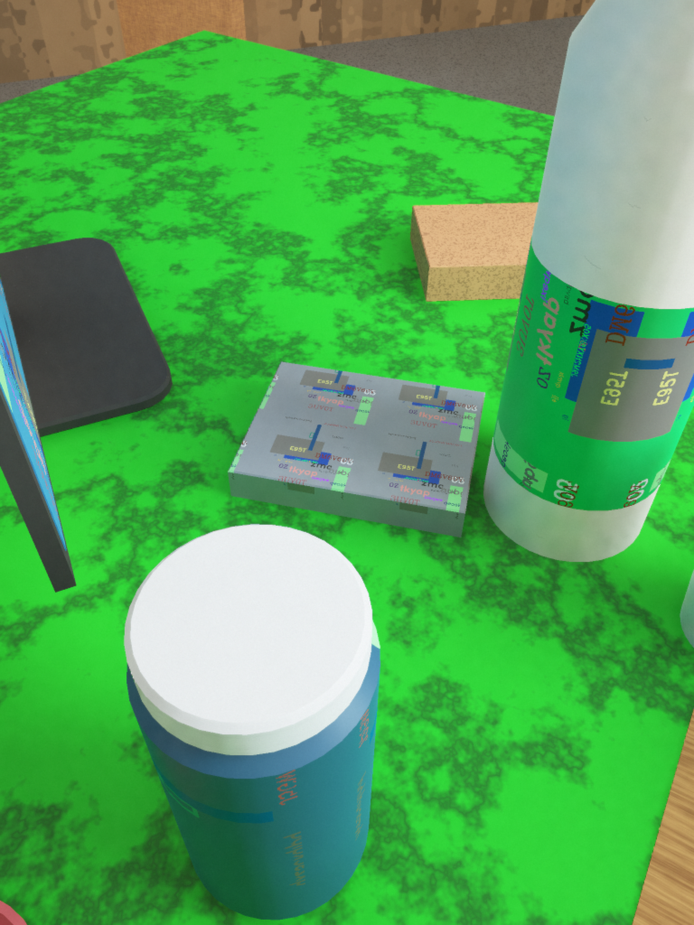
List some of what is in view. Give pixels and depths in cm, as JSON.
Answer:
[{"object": "jar", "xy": [259, 711], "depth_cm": 18.5}]

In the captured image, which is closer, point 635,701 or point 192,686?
point 192,686

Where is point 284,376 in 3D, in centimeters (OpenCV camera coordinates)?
(-3.9, -5.3, 47.7)

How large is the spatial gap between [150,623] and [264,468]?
0.726 ft

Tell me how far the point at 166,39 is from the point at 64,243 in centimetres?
228.3

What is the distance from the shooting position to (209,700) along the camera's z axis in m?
0.186

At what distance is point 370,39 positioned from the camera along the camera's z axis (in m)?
2.934

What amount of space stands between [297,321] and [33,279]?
0.659 ft

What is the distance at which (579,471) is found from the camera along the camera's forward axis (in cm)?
35.7

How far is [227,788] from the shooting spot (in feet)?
0.649

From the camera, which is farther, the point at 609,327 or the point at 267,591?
the point at 609,327

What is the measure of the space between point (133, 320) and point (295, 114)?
1.356 feet

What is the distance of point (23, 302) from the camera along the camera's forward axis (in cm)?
55.2

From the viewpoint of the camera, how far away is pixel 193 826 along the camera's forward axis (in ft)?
0.755

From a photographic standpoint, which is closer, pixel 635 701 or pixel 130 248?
pixel 635 701

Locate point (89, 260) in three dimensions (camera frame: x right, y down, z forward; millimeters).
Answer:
(-198, -155, 593)

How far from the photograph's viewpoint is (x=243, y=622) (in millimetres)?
202

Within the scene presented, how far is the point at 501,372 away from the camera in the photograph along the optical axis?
1.688 feet
